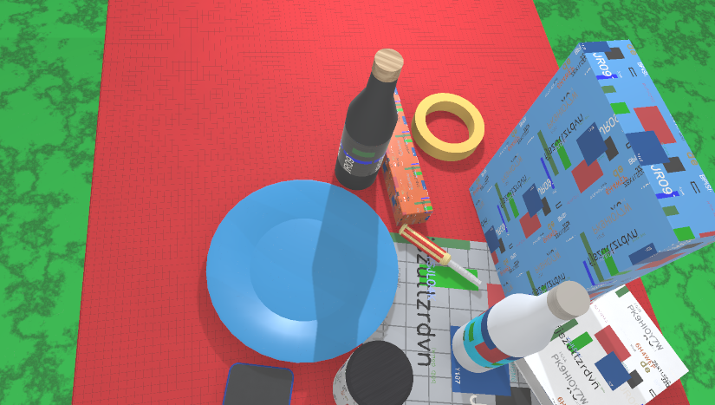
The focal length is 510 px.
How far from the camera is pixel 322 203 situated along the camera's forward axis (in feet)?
2.203

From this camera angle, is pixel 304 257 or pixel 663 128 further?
pixel 304 257

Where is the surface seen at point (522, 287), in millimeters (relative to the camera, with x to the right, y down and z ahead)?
(202, 104, 619)

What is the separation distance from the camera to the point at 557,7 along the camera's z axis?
2288mm

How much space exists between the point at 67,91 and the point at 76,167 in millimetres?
306

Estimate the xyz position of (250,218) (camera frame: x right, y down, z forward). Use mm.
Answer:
(-136, 20, 646)

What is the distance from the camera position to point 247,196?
2.138 feet

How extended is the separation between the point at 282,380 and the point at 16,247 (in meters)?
1.276

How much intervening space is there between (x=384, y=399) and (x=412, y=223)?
27.3 centimetres

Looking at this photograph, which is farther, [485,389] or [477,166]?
[477,166]

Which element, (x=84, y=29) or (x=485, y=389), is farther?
(x=84, y=29)

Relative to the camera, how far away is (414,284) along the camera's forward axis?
2.142ft

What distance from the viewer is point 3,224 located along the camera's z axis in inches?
58.84

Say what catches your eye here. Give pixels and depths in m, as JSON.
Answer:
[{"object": "can", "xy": [373, 378], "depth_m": 0.477}, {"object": "bottle", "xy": [369, 124], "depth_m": 0.571}, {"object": "box", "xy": [594, 182], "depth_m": 0.469}]

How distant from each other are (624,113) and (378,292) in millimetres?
338

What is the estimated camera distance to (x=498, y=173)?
63.9 centimetres

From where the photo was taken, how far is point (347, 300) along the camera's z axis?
24.66 inches

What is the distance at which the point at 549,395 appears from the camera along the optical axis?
1.925 ft
